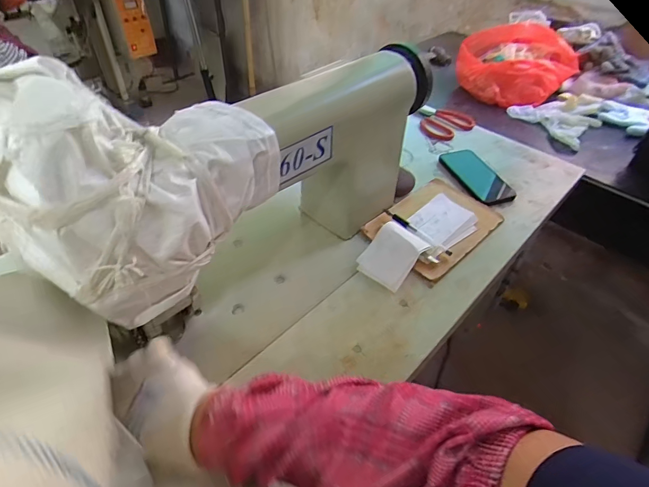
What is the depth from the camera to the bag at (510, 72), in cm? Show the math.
Opposite edges: (455, 64), (579, 64)
True span across the line of sight ≈ 31.9 cm
Apparent span = 579 - 455 = 124 px
Focal length ≈ 400 px
Distance = focal length × true span / apparent span = 400 × 31.9 / 124 = 102.9 cm
